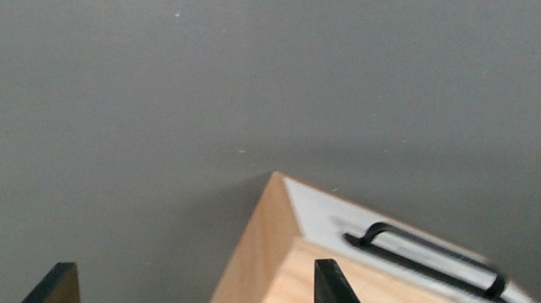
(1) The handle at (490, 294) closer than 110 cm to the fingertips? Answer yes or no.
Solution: Yes.
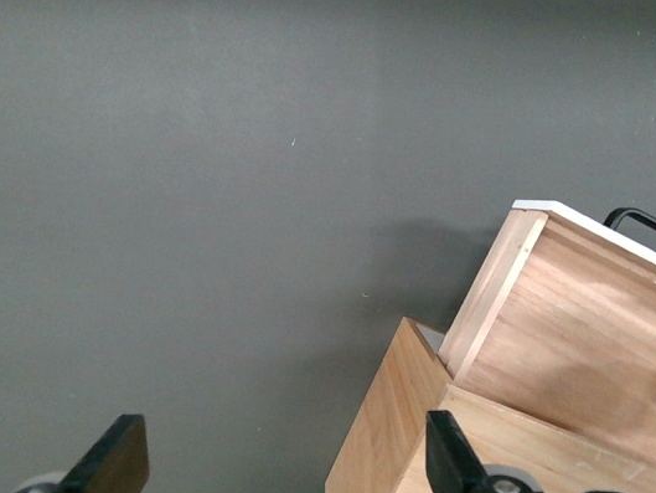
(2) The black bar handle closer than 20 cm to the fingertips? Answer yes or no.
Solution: No.
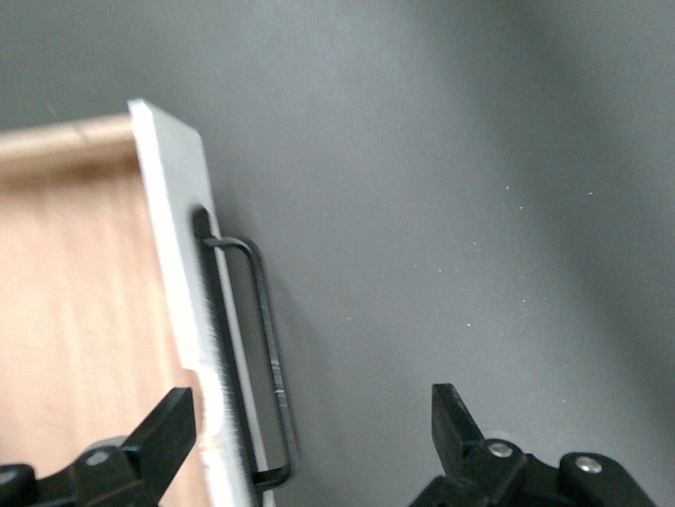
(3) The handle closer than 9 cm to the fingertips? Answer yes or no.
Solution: No.
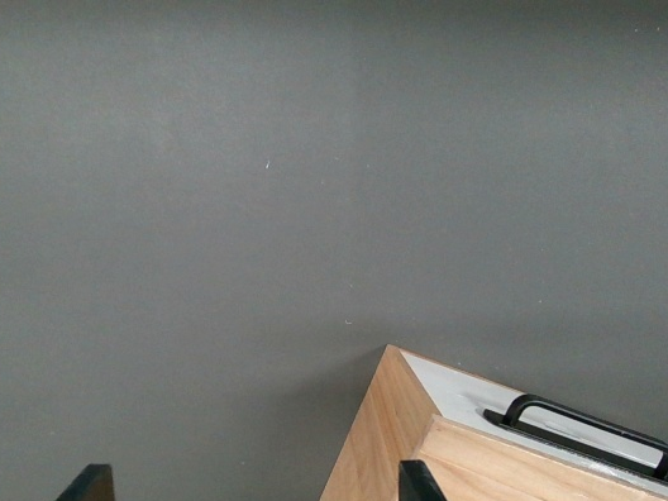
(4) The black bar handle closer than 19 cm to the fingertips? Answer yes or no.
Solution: No.
